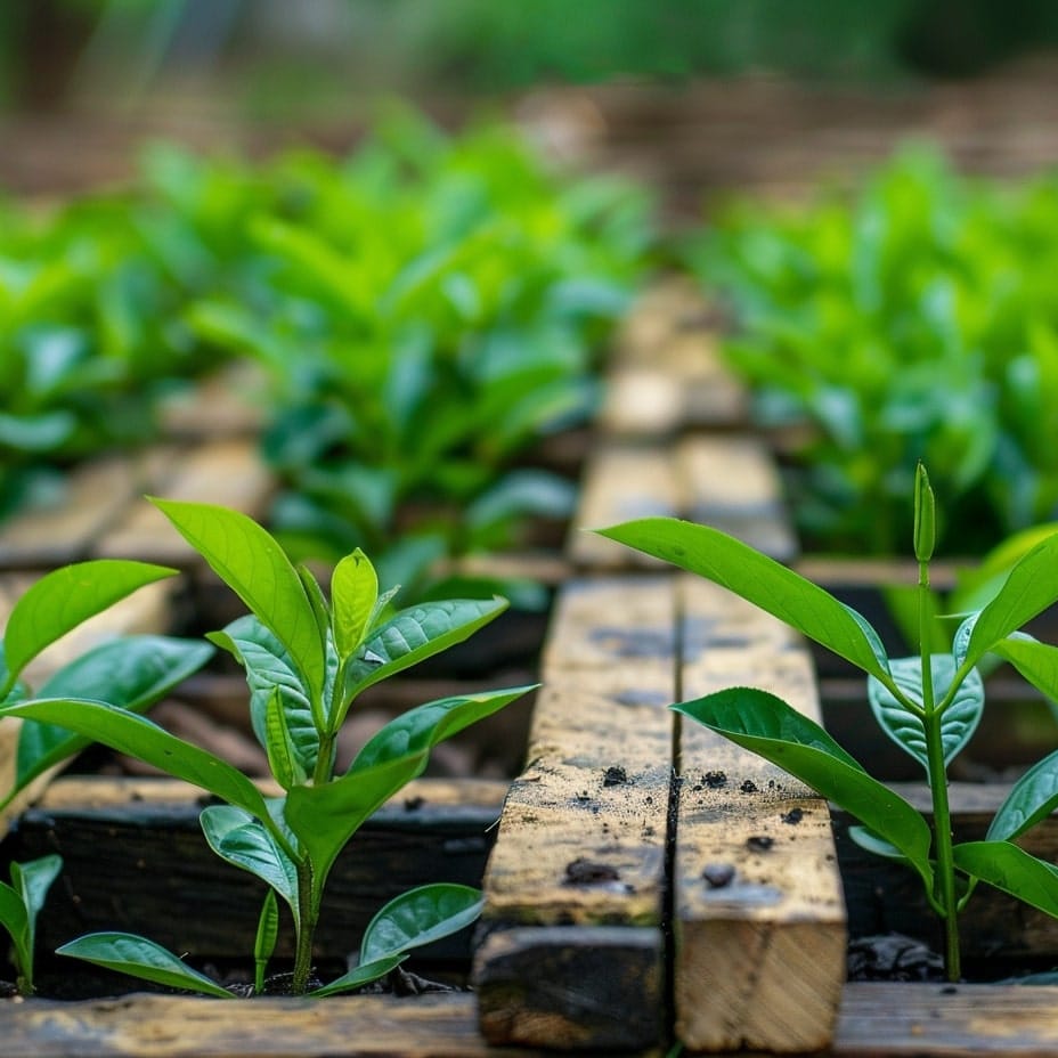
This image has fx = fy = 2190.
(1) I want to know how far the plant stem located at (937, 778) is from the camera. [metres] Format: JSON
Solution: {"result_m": 0.622}
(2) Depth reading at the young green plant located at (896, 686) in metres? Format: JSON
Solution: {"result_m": 0.628}
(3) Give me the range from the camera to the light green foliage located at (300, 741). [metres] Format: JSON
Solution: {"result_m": 0.642}
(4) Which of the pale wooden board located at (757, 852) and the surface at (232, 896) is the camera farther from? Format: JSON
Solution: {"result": "surface at (232, 896)"}
